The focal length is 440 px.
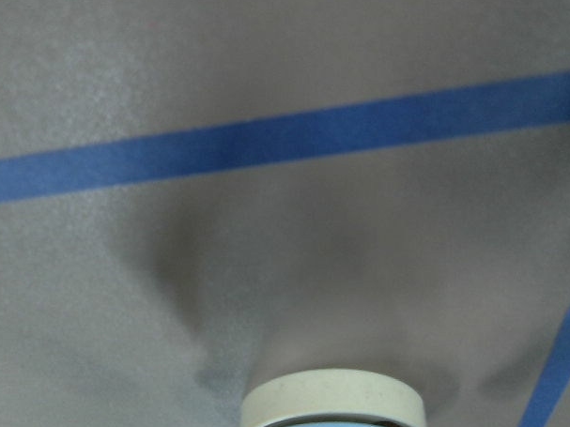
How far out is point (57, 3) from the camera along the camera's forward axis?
75mm

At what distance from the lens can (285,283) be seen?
12.6 centimetres

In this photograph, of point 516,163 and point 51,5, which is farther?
point 516,163

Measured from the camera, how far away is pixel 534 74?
8.2 cm

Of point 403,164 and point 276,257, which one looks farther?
point 276,257

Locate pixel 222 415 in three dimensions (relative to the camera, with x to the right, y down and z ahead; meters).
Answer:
(-0.027, 0.087, 0.187)

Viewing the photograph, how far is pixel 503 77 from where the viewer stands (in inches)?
3.24

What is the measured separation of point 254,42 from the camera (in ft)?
0.259

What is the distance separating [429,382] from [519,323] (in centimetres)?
4.4

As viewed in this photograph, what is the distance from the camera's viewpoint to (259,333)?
0.144 m

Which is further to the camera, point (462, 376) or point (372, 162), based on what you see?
point (462, 376)

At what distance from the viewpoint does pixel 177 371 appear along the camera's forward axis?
162mm

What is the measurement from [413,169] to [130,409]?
0.520 ft

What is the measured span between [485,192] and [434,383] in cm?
9.5

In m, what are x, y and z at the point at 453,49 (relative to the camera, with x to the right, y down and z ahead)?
(0.031, -0.030, 0.079)

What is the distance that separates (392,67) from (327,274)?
0.061 metres

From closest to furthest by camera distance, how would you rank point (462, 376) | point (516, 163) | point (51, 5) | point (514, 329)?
point (51, 5), point (516, 163), point (514, 329), point (462, 376)

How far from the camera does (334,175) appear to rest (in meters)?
0.099

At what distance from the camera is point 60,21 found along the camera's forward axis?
3.02 inches

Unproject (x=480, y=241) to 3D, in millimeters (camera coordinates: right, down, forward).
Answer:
(51, 7, 113)

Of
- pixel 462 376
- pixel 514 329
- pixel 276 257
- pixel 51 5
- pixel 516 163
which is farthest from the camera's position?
pixel 462 376

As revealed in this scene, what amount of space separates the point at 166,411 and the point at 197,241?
109mm

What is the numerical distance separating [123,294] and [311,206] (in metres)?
0.065
